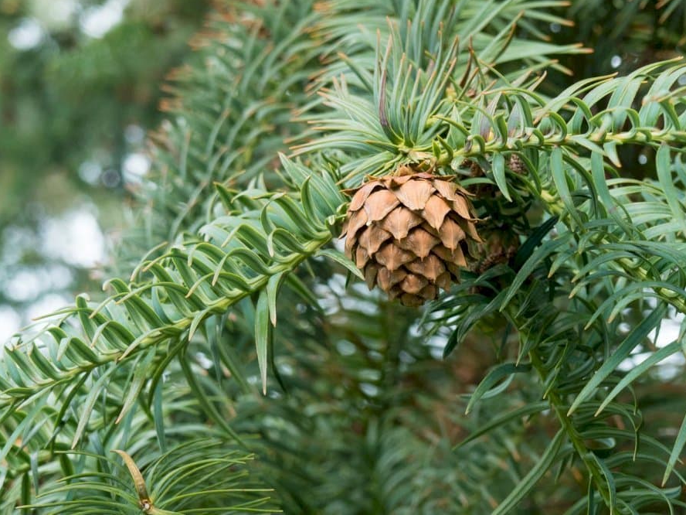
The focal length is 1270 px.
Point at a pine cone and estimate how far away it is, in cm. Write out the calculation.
Location: (410, 234)
Opposite edges: (344, 228), (480, 240)
Size in pixels = sqrt((480 - 344)^2 + (240 - 228)^2) = 137 px
True size: about 3.3 cm
Depth = focal length * true size / size in pixels = 1270 * 3.3 / 137 = 30.6 cm
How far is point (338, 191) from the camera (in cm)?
33.1
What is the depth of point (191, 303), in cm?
32.7
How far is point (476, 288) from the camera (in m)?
0.338
